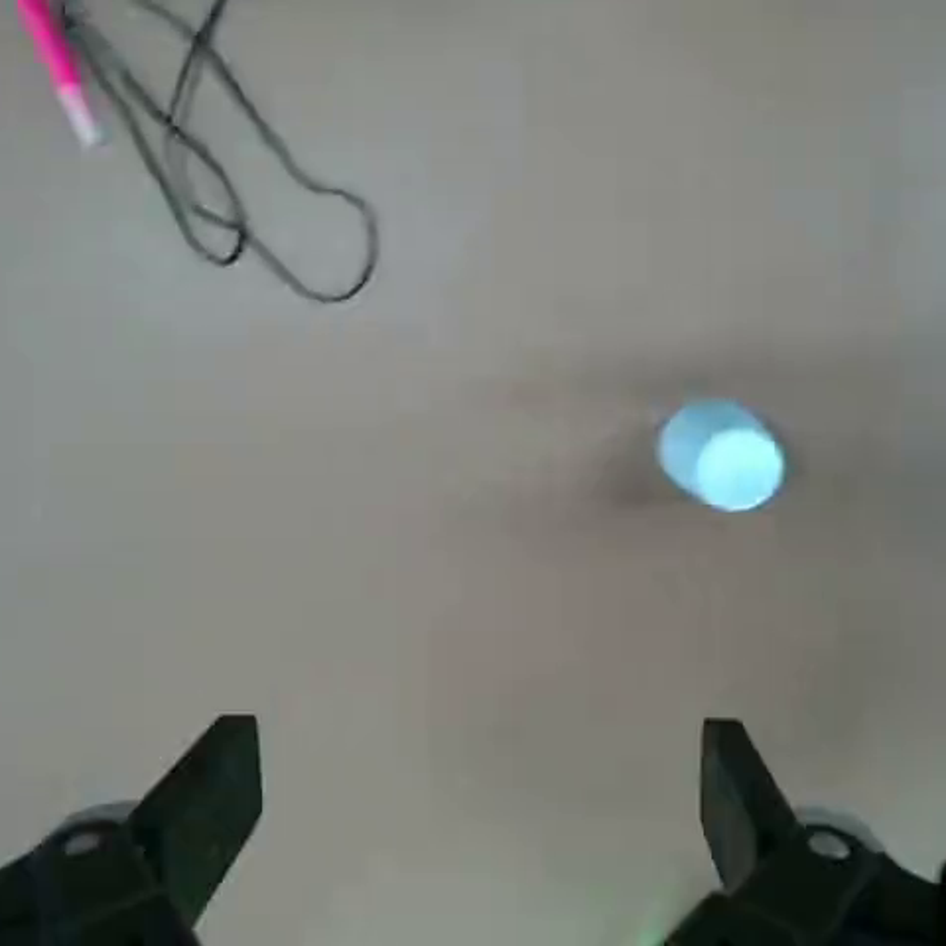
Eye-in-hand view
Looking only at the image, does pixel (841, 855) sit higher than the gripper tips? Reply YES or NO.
NO
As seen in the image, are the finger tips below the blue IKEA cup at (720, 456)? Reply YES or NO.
YES
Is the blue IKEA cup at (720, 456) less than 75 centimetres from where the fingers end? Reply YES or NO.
YES
